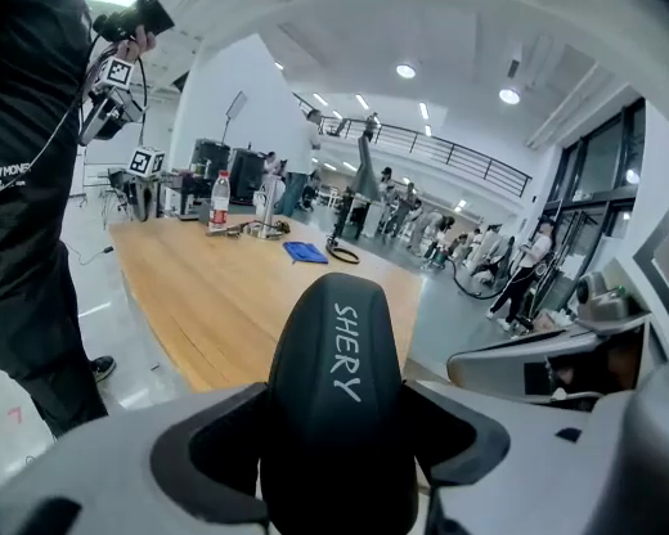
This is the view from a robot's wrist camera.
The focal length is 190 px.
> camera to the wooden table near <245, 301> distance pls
378 mm
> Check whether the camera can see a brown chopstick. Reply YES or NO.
NO
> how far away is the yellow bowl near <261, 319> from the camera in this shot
no yellow bowl in view
